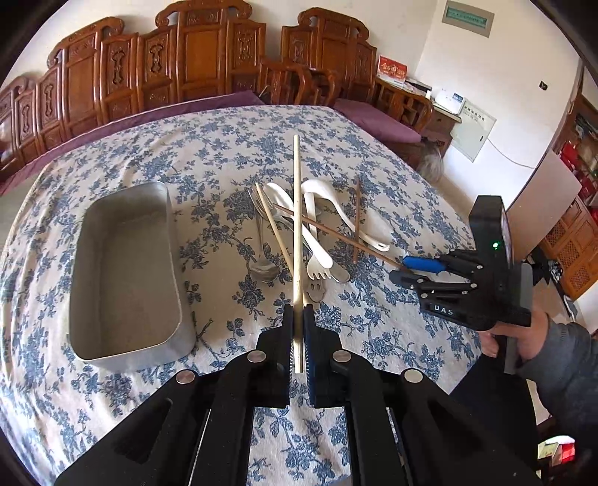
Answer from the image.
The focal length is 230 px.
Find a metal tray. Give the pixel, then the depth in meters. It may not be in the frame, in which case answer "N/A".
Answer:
(123, 336), 0.175 metres
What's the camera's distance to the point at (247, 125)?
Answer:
0.493 metres
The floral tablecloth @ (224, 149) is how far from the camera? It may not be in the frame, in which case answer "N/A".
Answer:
0.404 metres
